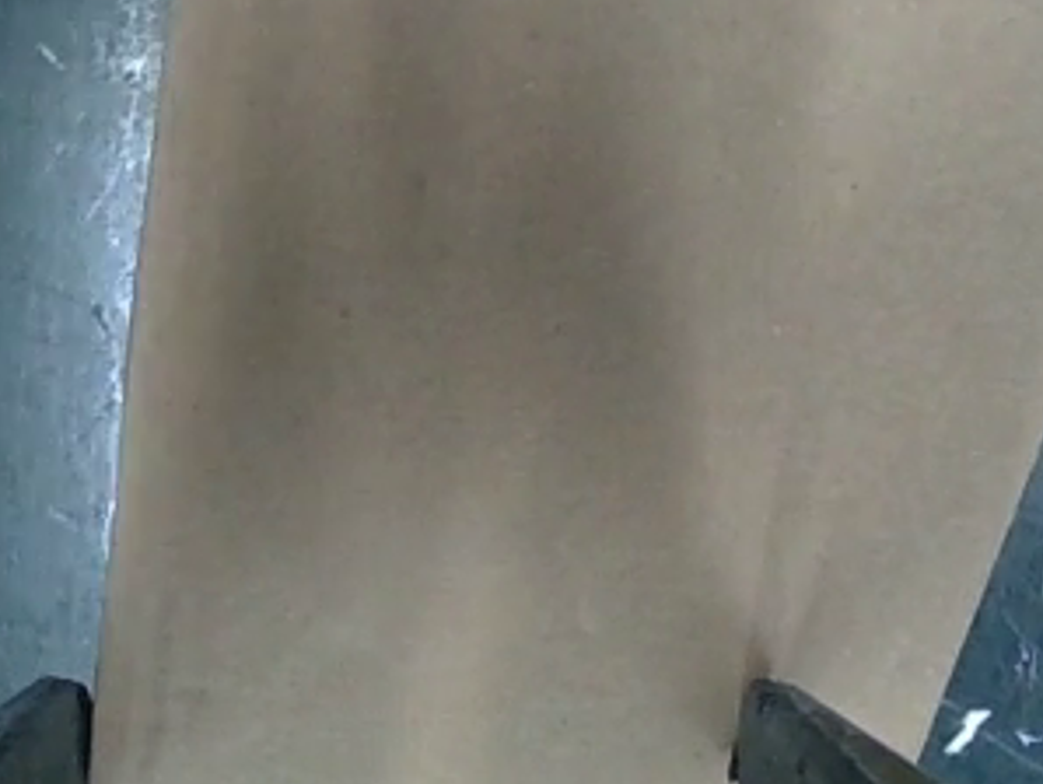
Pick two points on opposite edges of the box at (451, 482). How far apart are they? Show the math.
Physical size: about 9.0 cm
Edge pixels: (125, 444), (997, 547)
Size in the image = sqrt((997 - 125)^2 + (547 - 444)^2) = 878 px
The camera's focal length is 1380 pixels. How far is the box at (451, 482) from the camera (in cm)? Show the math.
Distance from the camera = focal length * physical size / size in the image = 1380 * 9.0 / 878 = 14.1 cm
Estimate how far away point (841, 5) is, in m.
0.120
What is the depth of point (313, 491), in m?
0.134
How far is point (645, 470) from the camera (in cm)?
13.6
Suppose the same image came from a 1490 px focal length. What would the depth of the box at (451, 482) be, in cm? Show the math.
Distance from the camera = focal length * physical size / size in the image = 1490 * 9.0 / 878 = 15.3 cm
